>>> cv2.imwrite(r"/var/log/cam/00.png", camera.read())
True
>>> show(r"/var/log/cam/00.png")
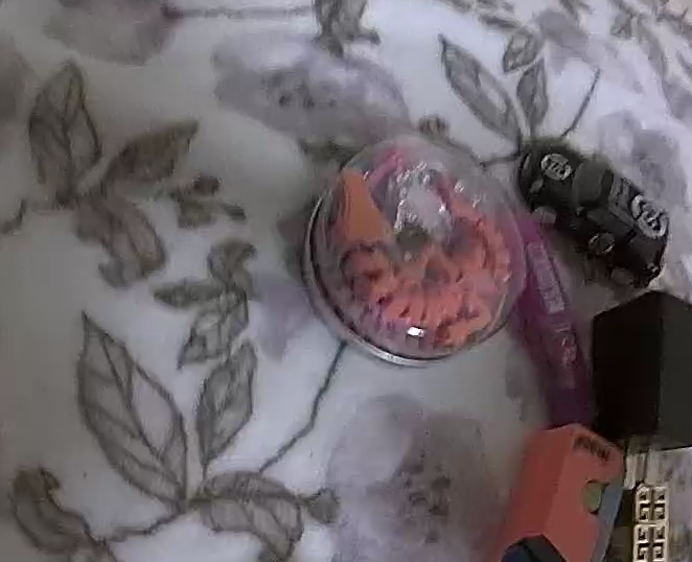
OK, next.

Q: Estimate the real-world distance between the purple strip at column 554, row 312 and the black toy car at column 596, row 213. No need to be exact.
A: approx 45 millimetres
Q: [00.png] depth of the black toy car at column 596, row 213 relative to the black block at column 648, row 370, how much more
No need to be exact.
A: Just about 32 millimetres.
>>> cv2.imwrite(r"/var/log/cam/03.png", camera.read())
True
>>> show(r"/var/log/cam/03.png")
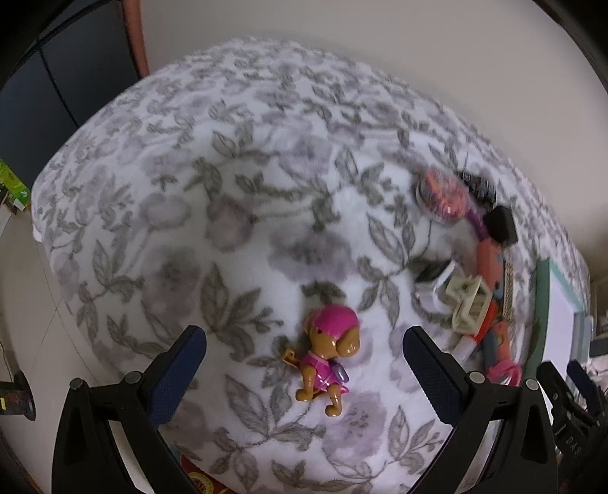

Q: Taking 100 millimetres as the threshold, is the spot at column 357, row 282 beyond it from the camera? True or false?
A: true
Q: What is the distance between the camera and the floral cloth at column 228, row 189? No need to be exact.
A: Close to 224 millimetres.
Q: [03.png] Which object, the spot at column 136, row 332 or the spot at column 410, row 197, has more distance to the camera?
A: The spot at column 410, row 197.
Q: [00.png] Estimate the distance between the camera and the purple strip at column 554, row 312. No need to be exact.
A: Close to 228 millimetres.
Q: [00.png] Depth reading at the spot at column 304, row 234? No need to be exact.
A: It's about 214 millimetres away.
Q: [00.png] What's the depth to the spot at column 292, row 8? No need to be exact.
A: 250 millimetres or so.
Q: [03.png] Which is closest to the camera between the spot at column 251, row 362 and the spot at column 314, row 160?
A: The spot at column 251, row 362 is closest.
